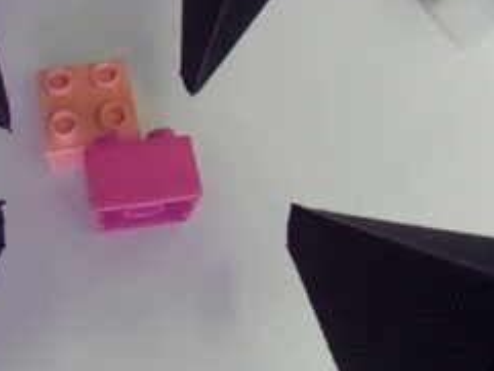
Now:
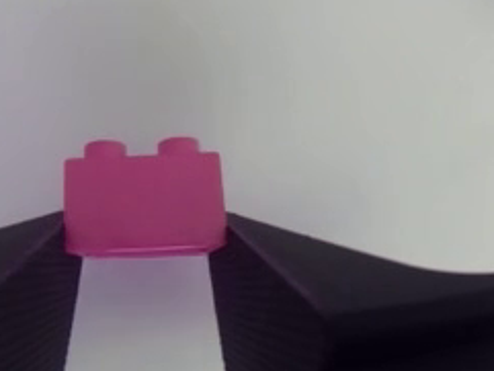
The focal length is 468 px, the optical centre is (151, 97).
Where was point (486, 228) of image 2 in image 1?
[416, 205]
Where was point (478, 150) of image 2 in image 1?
[400, 140]
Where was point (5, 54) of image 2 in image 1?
out of view
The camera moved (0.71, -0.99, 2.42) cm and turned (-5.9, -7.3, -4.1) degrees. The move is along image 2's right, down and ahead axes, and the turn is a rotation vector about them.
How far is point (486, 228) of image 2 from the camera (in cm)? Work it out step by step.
Same point in image 1: (416, 205)
Lens distortion: too large to triangulate
Depth by eye ≈ 12.4 cm
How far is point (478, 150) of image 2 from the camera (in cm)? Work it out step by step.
Same point in image 1: (400, 140)
Lens distortion: too large to triangulate
Depth by eye ≈ 13.5 cm
